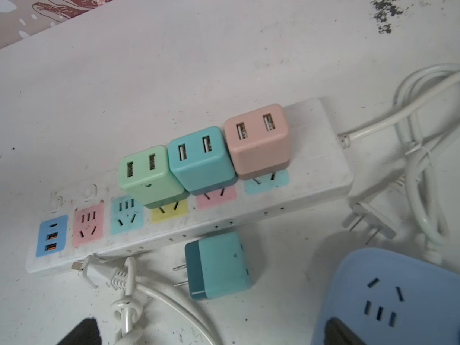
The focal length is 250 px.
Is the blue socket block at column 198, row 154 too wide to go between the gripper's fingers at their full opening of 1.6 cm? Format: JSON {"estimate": true}
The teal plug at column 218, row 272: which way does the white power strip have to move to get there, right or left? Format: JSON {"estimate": "right"}
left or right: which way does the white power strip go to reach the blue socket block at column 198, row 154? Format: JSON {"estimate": "right"}
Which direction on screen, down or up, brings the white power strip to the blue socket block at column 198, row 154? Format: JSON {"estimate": "up"}
